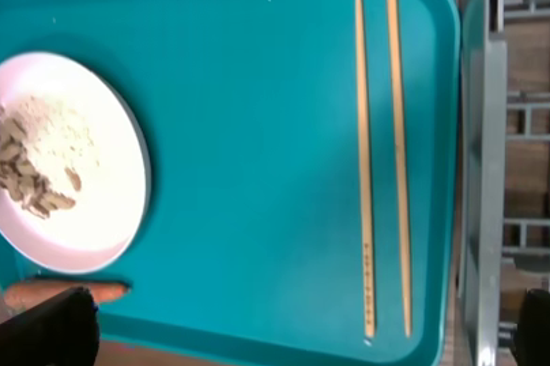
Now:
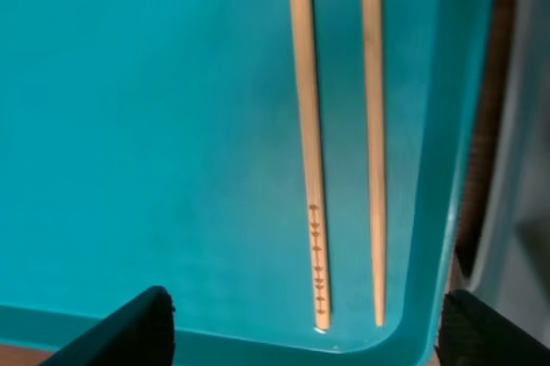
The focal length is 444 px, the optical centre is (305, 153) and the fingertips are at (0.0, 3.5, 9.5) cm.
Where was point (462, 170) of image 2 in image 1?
[449, 222]
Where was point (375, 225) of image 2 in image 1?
[403, 260]
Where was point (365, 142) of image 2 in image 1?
[396, 206]
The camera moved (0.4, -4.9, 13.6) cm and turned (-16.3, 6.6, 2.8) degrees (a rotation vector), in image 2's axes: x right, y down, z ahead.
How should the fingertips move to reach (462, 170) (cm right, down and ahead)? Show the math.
In image 1: (449, 222)
Lens distortion: small
Without the rotation = (449, 222) rotated by (16.3, -6.6, -2.8) degrees = (394, 89)
Shift in y = 89 - 170 = -81 px
Pixels from centre = 89 - 153 = -64 px
Depth = (focal length * move down - pixels from centre * move ahead) / shift = (444 * (-4.9) - (-64) * 13.6) / (-81) = (-2175.6 - (-870.4)) / (-81) = -1305.2 / (-81) = 16.1 cm
Right of the camera = (x - centre x) * depth / focal length = (462 - 305) * 16.1 / 444 = 5.7 cm
Down from the camera = (y - centre y) * depth / focal length = (170 - 153) * 16.1 / 444 = 0.6 cm
From the fingertips = (right, down, depth) - fingertips = (5.7, 0.6, 16.1) - (0.0, 3.5, 9.5) = (5.7, -2.9, 6.6) cm
If I closed now, would that point be between the fingertips? no
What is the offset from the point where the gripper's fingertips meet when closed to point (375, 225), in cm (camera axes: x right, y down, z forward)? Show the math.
In image 1: (403, 260)
Lens distortion: small
Without the rotation = (403, 260) rotated by (16.3, -6.6, -2.8) degrees = (350, 127)
Shift in y = 127 - 225 = -98 px
Pixels from centre = 127 - 153 = -26 px
Depth = (focal length * move down - pixels from centre * move ahead) / shift = (444 * (-4.9) - (-26) * 13.6) / (-98) = (-2175.6 - (-353.6)) / (-98) = -1822 / (-98) = 18.6 cm
Right of the camera = (x - centre x) * depth / focal length = (375 - 305) * 18.6 / 444 = 2.9 cm
Down from the camera = (y - centre y) * depth / focal length = (225 - 153) * 18.6 / 444 = 3.0 cm
From the fingertips = (right, down, depth) - fingertips = (2.9, 3.0, 18.6) - (0.0, 3.5, 9.5) = (2.9, -0.5, 9.1) cm
If I closed now, would that point be between the fingertips? no
